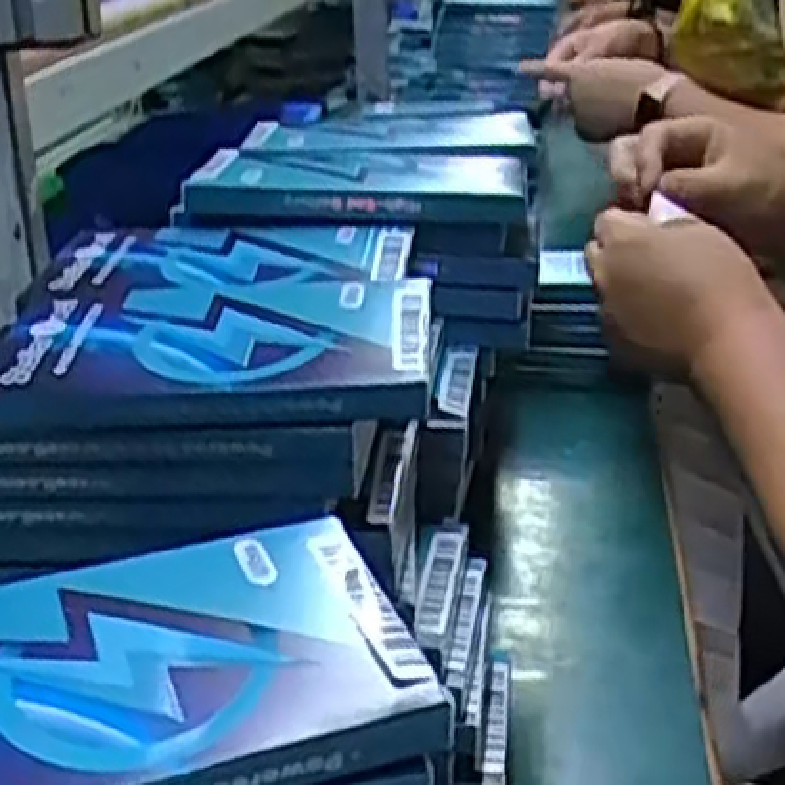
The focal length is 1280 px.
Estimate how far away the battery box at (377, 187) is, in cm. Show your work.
Edge pixels: (180, 185), (528, 189)
Physical span ≈ 14.1 cm
Apparent span = √((528 - 180)² + (189 - 185)²) = 348 px
Distance from the camera = focal length · physical span / apparent span = 1280 · 14.1 / 348 = 51.9 cm
